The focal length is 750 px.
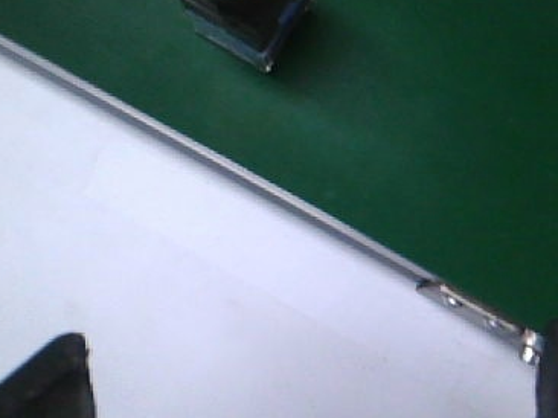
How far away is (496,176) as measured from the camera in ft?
0.855

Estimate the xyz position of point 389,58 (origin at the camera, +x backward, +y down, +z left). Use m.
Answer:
(-0.268, -0.054, -0.040)

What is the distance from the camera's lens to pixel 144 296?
334 mm

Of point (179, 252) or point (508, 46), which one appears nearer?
point (508, 46)

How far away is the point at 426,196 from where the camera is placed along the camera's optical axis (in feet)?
0.858

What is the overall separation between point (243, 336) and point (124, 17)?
0.466 ft

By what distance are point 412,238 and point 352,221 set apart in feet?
0.070

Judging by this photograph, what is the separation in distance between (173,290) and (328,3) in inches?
5.59

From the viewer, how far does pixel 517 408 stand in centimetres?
31.7

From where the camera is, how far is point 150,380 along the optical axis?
1.081 ft

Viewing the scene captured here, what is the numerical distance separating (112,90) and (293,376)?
142 mm

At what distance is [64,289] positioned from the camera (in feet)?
1.105

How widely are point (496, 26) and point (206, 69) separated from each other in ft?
0.347

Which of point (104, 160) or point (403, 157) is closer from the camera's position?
point (403, 157)

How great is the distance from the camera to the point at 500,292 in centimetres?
25.6

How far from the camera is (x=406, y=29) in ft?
0.880

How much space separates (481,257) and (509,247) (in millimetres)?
11

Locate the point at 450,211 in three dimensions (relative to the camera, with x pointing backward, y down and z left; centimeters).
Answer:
(-26.0, 0.1, -6.0)

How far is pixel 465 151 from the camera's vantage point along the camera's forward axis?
0.861 ft

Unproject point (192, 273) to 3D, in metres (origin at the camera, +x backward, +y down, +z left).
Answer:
(-0.333, 0.028, 0.038)

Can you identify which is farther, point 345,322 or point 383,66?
point 345,322
